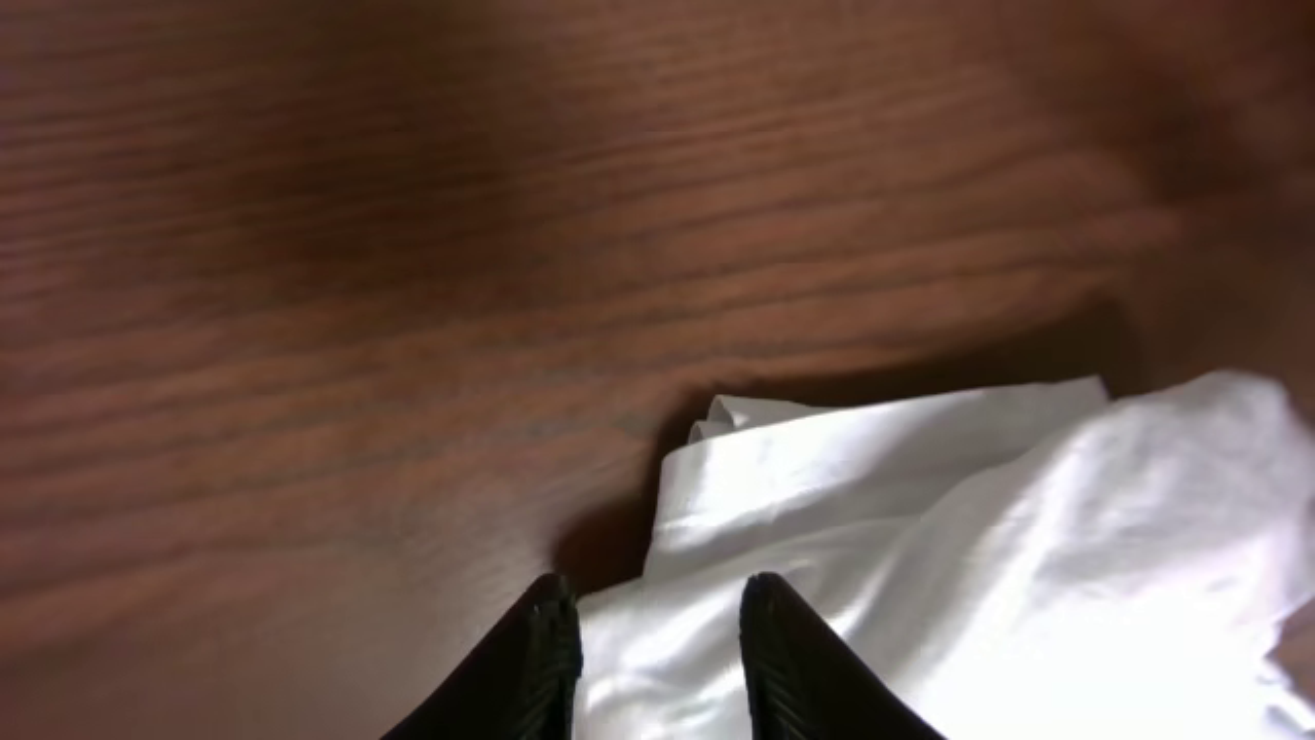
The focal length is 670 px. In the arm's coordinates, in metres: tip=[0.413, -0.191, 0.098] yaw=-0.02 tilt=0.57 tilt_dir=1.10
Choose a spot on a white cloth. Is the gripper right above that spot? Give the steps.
White cloth: at (987, 537)
Spot straight below the gripper: (562, 501)
Gap right in the picture ≈ 0.105 m
Gap up in the picture ≈ -0.005 m
Picture right, in the arm's axes = (cos(yaw), sin(yaw)) = (cos(-0.02), sin(-0.02)) = (1.000, -0.020)
Picture up, in the arm's axes = (-sin(yaw), cos(yaw)) = (0.020, 1.000)
Move = gap right × picture right + gap up × picture up = 0.105 × (1.000, -0.020) + (-0.005) × (0.020, 1.000) = (0.105, -0.007) m
Target = tip + move = (0.413, -0.191) + (0.105, -0.007) = (0.518, -0.198) m
Distance to move = √(0.105² + (-0.007)²) = 0.105 m
Lined up (within 0.02 m)? 0.105 ≥ 0.02, so no
